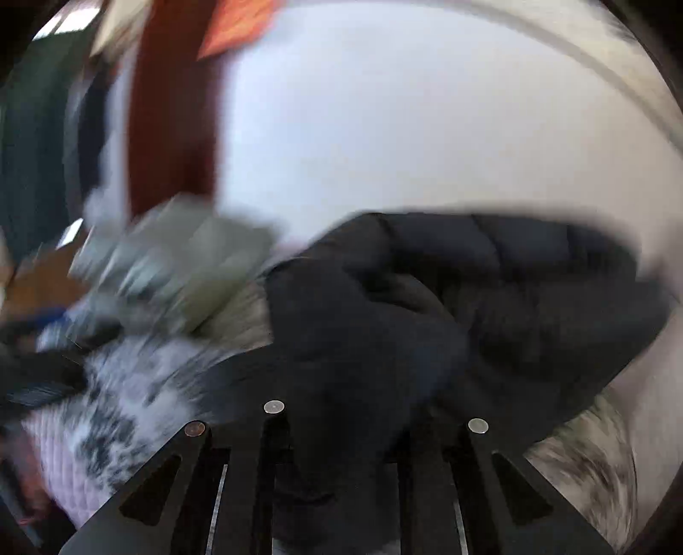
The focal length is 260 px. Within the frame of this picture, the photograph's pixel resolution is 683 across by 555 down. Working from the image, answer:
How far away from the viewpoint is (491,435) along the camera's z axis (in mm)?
59

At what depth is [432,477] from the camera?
0.163ft

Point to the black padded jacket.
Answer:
(470, 308)

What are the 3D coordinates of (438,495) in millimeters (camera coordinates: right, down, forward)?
(23, 49, 44)

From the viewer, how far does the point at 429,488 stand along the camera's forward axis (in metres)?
0.046

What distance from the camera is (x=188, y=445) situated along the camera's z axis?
55mm

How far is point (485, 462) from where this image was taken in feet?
0.163

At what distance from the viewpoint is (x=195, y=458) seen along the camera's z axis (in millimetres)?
51

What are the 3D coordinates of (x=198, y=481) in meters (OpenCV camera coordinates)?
(-0.036, 0.050, 0.046)

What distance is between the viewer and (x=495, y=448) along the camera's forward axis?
0.053 m

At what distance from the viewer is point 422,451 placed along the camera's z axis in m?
0.060
